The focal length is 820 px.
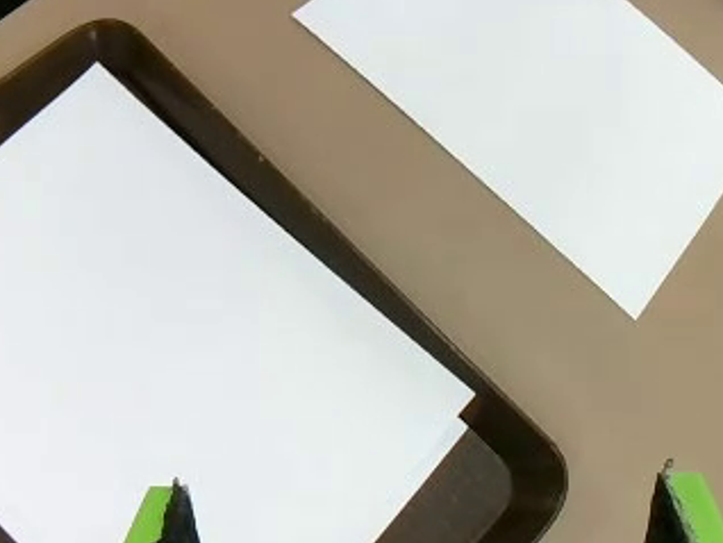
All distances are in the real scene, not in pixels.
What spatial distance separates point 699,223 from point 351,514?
1.002ft

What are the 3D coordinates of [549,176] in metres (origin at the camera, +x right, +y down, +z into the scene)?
(0.120, -0.061, 0.516)

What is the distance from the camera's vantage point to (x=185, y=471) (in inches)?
16.21

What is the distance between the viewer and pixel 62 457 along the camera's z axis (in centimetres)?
40.2

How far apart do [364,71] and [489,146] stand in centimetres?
9.4

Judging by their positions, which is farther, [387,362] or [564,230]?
[564,230]

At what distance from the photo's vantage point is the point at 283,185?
1.470 feet

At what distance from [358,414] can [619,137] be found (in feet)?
0.868

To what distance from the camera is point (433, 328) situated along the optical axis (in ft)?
1.437

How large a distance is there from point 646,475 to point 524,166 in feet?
0.686

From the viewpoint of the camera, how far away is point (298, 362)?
1.450 feet

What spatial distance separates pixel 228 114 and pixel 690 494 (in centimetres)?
40.9

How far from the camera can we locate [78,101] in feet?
1.526

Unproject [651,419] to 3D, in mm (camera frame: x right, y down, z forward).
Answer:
(177, 92, 476)

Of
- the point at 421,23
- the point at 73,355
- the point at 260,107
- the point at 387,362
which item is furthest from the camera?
the point at 421,23

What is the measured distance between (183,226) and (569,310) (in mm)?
235

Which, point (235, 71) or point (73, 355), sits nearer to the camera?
point (73, 355)

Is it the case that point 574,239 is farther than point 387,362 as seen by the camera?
Yes

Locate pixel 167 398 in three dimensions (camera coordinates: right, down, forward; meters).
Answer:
(-0.103, 0.067, 0.423)

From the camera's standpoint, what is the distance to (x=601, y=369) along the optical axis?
48.1 cm

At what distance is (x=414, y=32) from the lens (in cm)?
53.2

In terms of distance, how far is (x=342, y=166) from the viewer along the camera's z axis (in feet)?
1.610

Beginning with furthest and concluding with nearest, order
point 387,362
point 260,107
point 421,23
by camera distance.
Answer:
point 421,23, point 260,107, point 387,362
